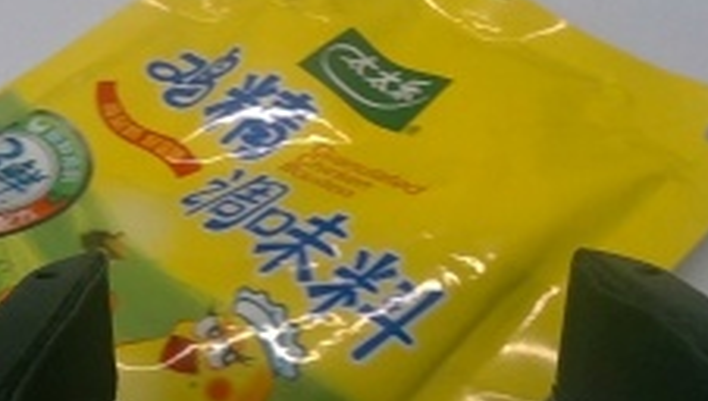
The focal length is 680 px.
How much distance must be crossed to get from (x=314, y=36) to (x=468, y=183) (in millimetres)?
59

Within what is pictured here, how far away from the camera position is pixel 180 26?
0.181m

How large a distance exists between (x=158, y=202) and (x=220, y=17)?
6.2cm

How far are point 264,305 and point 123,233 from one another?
0.037 m

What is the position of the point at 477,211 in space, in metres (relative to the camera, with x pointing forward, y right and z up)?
(0.132, 0.023, -0.002)

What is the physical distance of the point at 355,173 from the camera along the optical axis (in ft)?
0.466

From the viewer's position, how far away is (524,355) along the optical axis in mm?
121

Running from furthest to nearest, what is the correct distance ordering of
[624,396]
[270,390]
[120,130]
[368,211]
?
[120,130] > [368,211] > [270,390] > [624,396]

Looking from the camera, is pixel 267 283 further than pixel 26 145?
No

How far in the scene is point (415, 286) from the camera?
0.399ft

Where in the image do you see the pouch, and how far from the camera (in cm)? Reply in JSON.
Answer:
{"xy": [242, 277], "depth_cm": 12.3}

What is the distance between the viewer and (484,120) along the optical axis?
5.86 inches

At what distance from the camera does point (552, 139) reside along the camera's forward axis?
5.72 inches

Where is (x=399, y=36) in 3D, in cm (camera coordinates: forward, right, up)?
(17.2, 1.1, 4.0)

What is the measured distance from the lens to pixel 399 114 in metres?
0.155

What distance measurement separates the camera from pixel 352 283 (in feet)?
0.400

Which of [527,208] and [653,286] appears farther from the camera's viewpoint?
[527,208]
